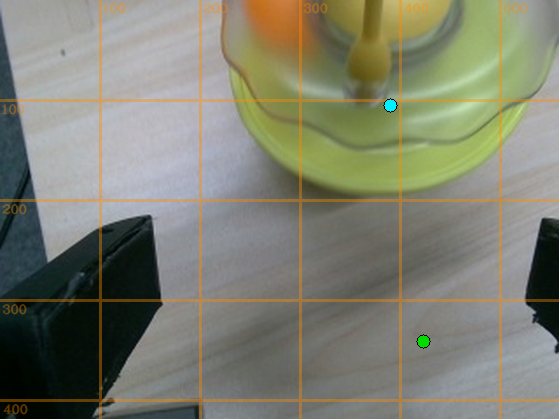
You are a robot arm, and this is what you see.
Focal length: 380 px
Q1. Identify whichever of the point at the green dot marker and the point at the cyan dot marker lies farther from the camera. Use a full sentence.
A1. Between the point at the green dot marker and the point at the cyan dot marker, the greater distance from the camera belongs to the point at the green dot marker.

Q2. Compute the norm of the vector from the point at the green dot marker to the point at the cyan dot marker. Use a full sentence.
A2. The 3D distance between the point at the green dot marker and the point at the cyan dot marker comes to 3.3 inches.

